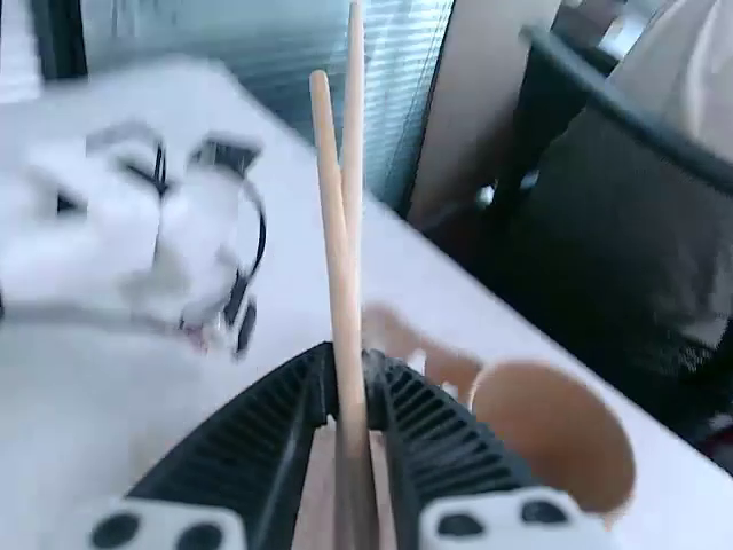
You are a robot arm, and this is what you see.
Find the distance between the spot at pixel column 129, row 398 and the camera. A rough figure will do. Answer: ~401 mm
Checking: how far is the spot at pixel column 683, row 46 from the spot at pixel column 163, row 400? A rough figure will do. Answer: ~725 mm
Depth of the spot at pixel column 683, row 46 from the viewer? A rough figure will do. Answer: ~657 mm
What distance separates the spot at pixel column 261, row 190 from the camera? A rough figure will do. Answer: ~618 mm
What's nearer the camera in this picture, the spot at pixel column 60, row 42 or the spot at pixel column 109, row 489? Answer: The spot at pixel column 109, row 489
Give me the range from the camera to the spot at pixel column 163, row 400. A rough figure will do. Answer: ~408 mm
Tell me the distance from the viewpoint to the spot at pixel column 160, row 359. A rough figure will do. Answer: ~432 mm
